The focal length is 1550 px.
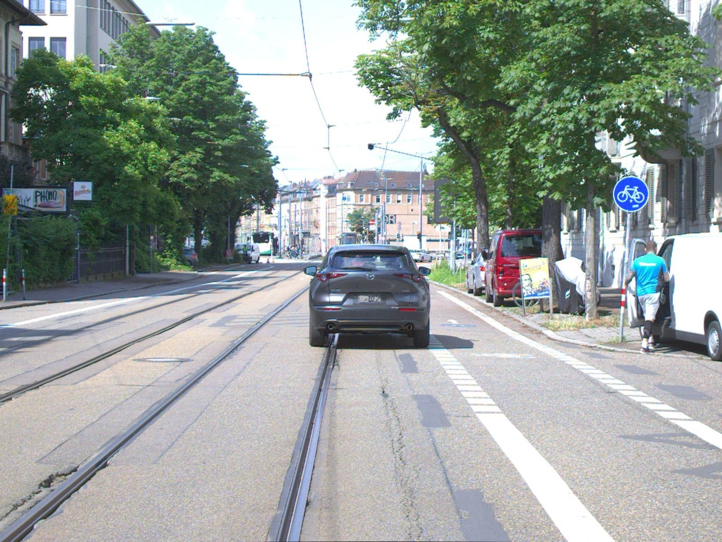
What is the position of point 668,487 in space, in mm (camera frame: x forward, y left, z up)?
(9887, -1970, -1372)

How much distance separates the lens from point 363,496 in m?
9.38

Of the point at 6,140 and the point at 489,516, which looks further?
the point at 6,140

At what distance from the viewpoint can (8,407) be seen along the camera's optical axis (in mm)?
14271

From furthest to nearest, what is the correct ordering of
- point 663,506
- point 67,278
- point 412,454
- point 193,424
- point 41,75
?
point 41,75, point 67,278, point 193,424, point 412,454, point 663,506

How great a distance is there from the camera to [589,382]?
57.3ft

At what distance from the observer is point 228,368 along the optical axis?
61.6 ft

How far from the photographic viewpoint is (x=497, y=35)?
33.0m

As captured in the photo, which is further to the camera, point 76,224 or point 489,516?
point 76,224

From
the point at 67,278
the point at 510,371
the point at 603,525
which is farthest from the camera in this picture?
the point at 67,278

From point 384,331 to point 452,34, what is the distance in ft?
41.2

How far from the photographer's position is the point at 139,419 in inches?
523

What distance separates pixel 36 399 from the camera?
592 inches

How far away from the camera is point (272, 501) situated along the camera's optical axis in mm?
9062

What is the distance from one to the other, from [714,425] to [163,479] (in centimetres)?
565

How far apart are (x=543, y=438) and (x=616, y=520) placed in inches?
134

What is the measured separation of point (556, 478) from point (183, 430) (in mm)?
3679

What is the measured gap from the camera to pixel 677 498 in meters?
9.48

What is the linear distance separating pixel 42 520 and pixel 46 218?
156ft

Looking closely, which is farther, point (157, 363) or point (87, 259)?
point (87, 259)

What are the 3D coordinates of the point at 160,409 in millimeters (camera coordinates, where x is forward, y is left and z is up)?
(14117, 1824, -1252)

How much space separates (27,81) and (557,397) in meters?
65.0

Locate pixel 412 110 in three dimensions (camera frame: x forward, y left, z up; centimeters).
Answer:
(5494, -183, 566)
